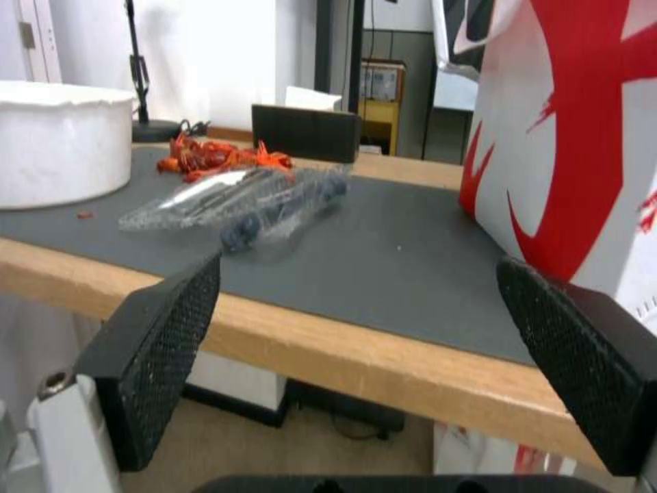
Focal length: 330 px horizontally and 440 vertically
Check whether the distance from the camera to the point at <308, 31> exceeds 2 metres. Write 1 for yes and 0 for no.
0
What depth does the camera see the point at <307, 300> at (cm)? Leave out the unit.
26.1
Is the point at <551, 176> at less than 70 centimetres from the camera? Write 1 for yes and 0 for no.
1
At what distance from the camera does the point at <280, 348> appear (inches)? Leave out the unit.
8.8
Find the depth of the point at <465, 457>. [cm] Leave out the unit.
95.5
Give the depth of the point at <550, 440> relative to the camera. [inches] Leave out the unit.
7.4
